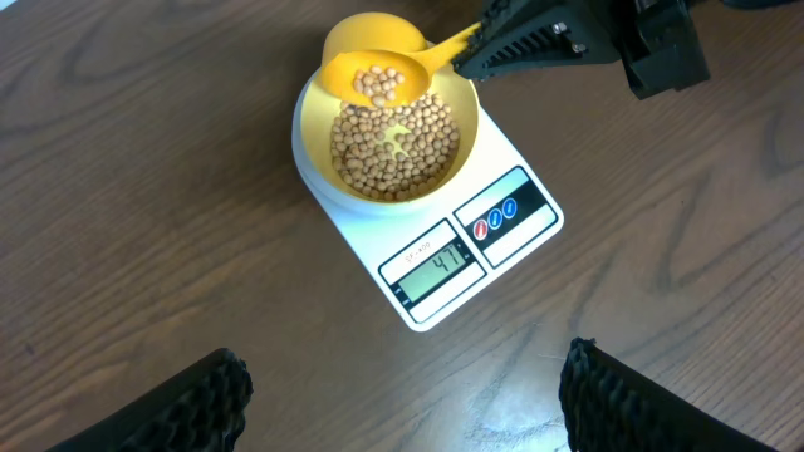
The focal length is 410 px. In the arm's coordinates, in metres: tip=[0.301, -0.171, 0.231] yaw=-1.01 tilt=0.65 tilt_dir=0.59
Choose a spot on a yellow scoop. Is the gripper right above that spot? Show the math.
Yellow scoop: at (378, 78)
Spot straight below the gripper: (408, 327)
Error right in the picture ≈ -0.018 m
Error up in the picture ≈ 0.145 m
Picture right, in the arm's axes = (cos(yaw), sin(yaw)) = (cos(-1.01), sin(-1.01)) = (0.532, -0.847)
Picture up, in the arm's axes = (-sin(yaw), cos(yaw)) = (0.847, 0.532)
Move = error right · picture right + error up · picture up = -0.018 · (0.532, -0.847) + 0.145 · (0.847, 0.532) = (0.113, 0.092) m
Target = tip + move = (0.301, -0.171) + (0.113, 0.092) = (0.414, -0.079) m
Length of the move = √(0.113² + 0.092²) = 0.146 m
Lined up (within 0.02 m)? 0.146 ≥ 0.02, so no
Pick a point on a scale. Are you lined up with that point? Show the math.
Scale: at (534, 239)
Spot straight below the gripper: (408, 327)
Error right in the picture ≈ 0.099 m
Error up in the picture ≈ 0.069 m
Picture right, in the arm's axes = (cos(yaw), sin(yaw)) = (cos(-1.01), sin(-1.01)) = (0.532, -0.847)
Picture up, in the arm's axes = (-sin(yaw), cos(yaw)) = (0.847, 0.532)
Move = error right · picture right + error up · picture up = 0.099 · (0.532, -0.847) + 0.069 · (0.847, 0.532) = (0.111, -0.047) m
Target = tip + move = (0.301, -0.171) + (0.111, -0.047) = (0.412, -0.218) m
Length of the move = √(0.111² + (-0.047)²) = 0.121 m
Lined up (within 0.02 m)? 0.121 ≥ 0.02, so no
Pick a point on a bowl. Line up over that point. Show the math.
Bowl: at (467, 131)
Spot straight below the gripper: (408, 327)
Error right in the picture ≈ 0.040 m
Error up in the picture ≈ 0.135 m
Picture right, in the arm's axes = (cos(yaw), sin(yaw)) = (cos(-1.01), sin(-1.01)) = (0.532, -0.847)
Picture up, in the arm's axes = (-sin(yaw), cos(yaw)) = (0.847, 0.532)
Move = error right · picture right + error up · picture up = 0.040 · (0.532, -0.847) + 0.135 · (0.847, 0.532) = (0.136, 0.038) m
Target = tip + move = (0.301, -0.171) + (0.136, 0.038) = (0.437, -0.133) m
Length of the move = √(0.136² + 0.038²) = 0.141 m
Lined up to begin with (within 0.02 m)? 0.141 ≥ 0.02, so no
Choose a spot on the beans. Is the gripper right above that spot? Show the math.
Beans: at (402, 151)
Spot straight below the gripper: (408, 327)
Error right in the picture ≈ -0.005 m
Error up in the picture ≈ 0.127 m
Picture right, in the arm's axes = (cos(yaw), sin(yaw)) = (cos(-1.01), sin(-1.01)) = (0.532, -0.847)
Picture up, in the arm's axes = (-sin(yaw), cos(yaw)) = (0.847, 0.532)
Move = error right · picture right + error up · picture up = -0.005 · (0.532, -0.847) + 0.127 · (0.847, 0.532) = (0.105, 0.072) m
Target = tip + move = (0.301, -0.171) + (0.105, 0.072) = (0.406, -0.099) m
Length of the move = √(0.105² + 0.072²) = 0.127 m
Lined up (within 0.02 m)? 0.127 ≥ 0.02, so no
